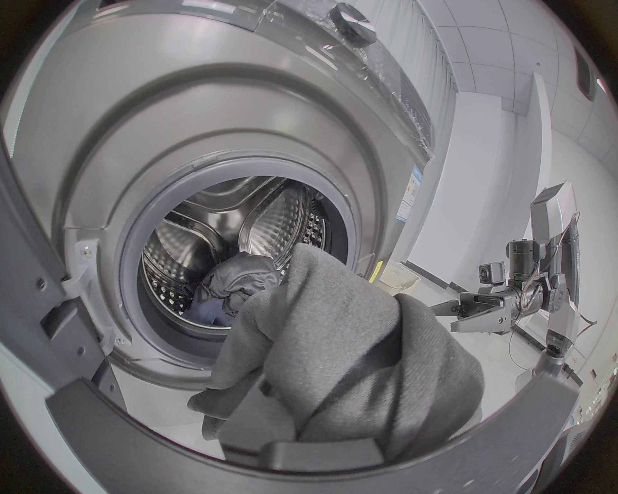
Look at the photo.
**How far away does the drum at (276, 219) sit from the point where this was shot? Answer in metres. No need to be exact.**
About 0.51 m from the camera.

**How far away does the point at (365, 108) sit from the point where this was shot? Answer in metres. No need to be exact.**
About 0.15 m from the camera.

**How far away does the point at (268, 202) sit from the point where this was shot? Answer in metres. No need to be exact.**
About 0.45 m from the camera.

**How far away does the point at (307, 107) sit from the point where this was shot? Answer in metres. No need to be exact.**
About 0.13 m from the camera.

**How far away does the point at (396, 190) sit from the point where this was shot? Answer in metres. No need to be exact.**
About 0.26 m from the camera.

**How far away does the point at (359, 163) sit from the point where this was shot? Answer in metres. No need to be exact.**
About 0.19 m from the camera.

